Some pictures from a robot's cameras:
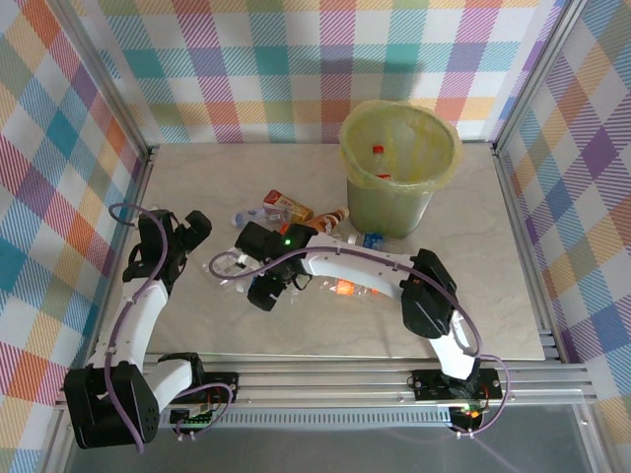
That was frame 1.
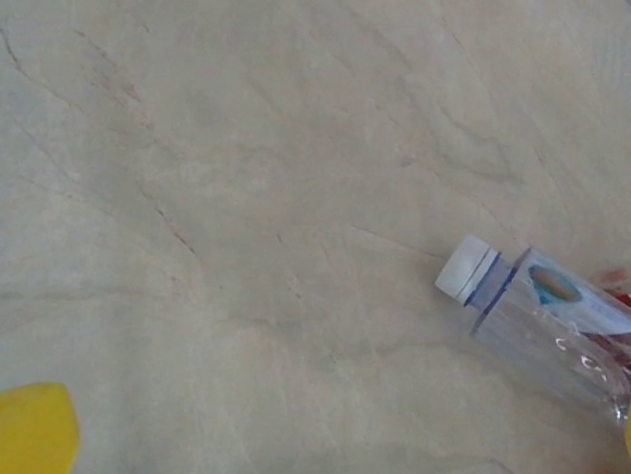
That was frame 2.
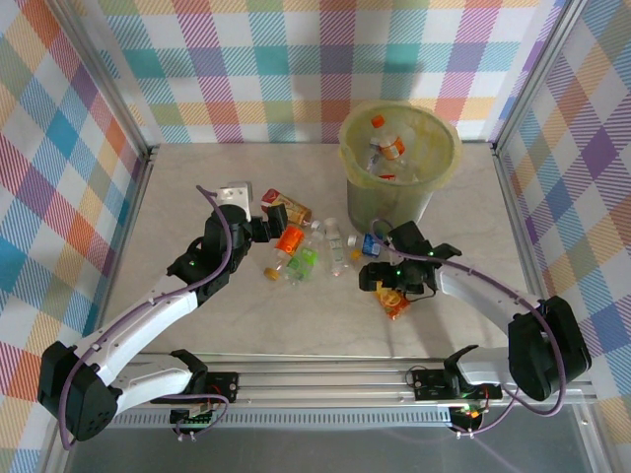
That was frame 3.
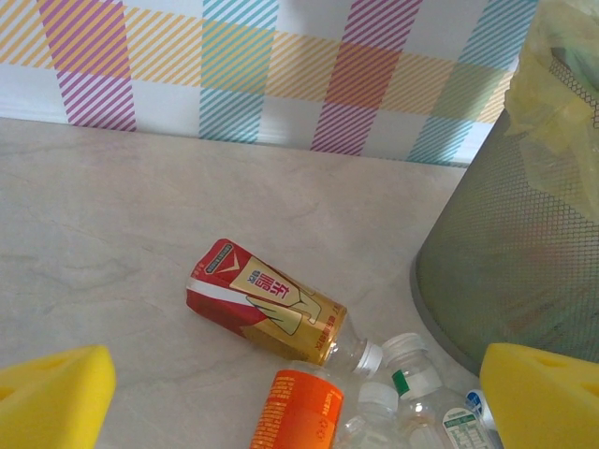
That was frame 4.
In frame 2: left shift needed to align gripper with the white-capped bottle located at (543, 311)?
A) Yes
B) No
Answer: B
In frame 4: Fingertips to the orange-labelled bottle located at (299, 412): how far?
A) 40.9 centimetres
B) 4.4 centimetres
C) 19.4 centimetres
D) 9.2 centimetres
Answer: C
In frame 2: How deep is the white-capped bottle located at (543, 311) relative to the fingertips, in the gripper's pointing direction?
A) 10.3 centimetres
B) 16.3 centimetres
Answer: B
